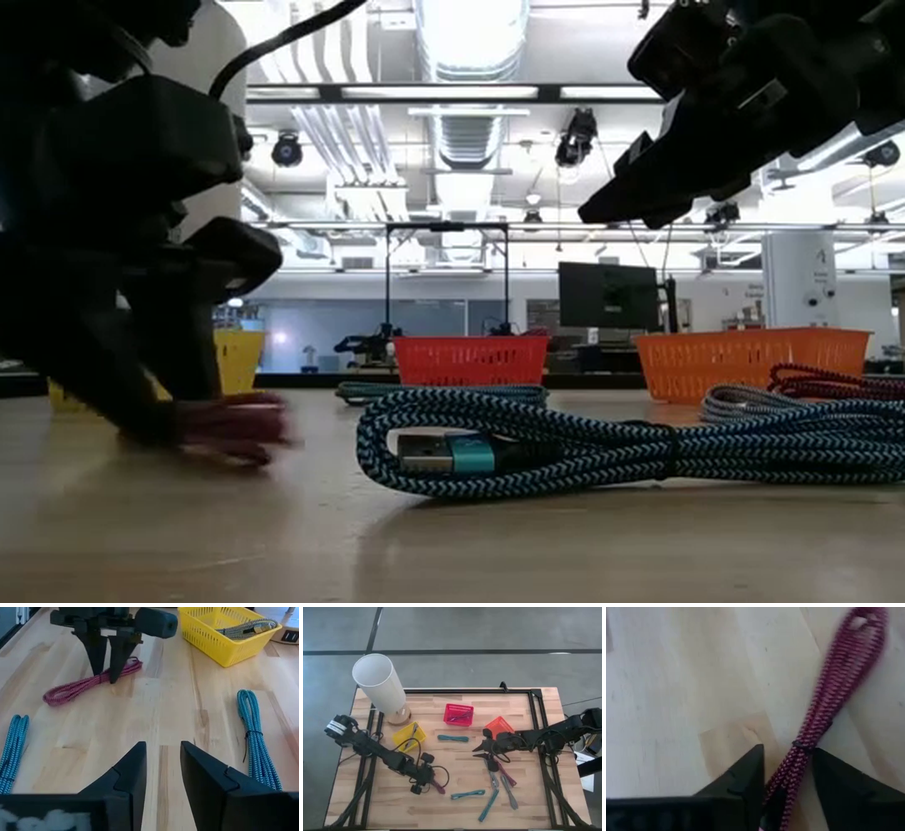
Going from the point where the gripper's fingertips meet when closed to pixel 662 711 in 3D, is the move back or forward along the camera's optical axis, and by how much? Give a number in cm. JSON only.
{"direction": "forward", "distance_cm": 2.5}

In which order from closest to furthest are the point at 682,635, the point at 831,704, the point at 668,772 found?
the point at 831,704 < the point at 668,772 < the point at 682,635

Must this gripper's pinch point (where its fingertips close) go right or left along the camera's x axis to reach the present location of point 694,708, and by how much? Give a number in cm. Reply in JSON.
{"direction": "left", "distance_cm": 5.6}

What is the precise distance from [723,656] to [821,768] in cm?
9.3

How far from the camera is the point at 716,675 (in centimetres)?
13.2

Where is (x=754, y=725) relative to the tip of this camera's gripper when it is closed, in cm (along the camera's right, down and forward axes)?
(-1.9, -1.6, 1.1)

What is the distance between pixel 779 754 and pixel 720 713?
0.143 ft

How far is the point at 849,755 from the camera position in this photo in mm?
104

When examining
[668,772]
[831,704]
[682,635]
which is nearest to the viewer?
[831,704]

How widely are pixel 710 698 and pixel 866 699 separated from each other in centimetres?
9.2

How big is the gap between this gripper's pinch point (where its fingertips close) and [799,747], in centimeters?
1.3

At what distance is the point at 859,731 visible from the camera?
10.6 cm

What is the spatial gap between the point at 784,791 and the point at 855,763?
1.61 inches

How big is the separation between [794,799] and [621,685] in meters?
0.134

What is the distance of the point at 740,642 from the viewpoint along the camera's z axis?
0.134 m

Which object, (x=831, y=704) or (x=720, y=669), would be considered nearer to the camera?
(x=831, y=704)

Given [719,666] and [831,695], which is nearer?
[831,695]

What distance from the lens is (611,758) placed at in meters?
0.132

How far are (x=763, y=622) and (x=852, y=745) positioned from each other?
0.314 ft

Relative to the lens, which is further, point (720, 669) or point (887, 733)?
point (720, 669)

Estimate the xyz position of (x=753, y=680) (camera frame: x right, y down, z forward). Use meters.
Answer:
(-0.001, -0.024, 0.126)

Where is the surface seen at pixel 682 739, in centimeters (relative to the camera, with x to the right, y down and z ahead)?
(-4.4, 1.3, 12.6)

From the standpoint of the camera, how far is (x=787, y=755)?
3.92 inches

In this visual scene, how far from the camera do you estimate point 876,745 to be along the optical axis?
10.4 centimetres

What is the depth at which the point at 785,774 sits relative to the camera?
96 millimetres

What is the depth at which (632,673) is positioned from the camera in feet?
0.472

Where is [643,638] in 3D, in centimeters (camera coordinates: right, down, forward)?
(-7.9, -5.7, 14.9)
